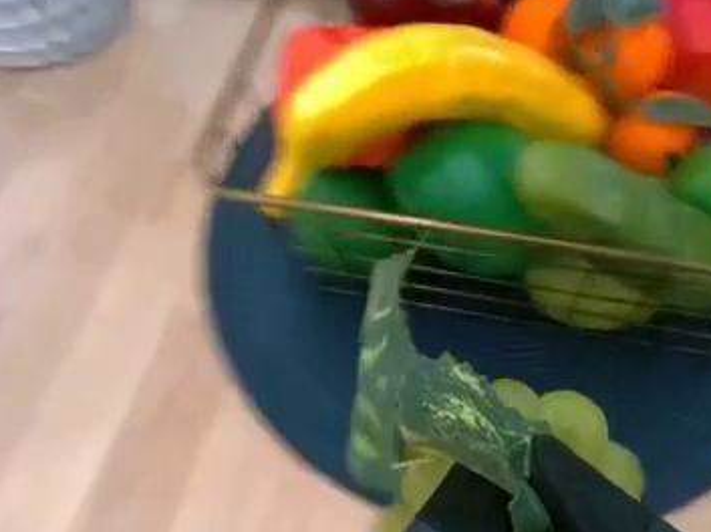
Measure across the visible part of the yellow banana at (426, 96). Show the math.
Physical size ≈ 13.0 cm
Edge pixels: (276, 121), (570, 73)
Size in pixels = √((570 - 276)² + (121 - 73)²) = 298 px
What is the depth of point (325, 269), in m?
0.340
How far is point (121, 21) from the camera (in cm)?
47.3
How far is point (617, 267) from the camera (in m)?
0.271
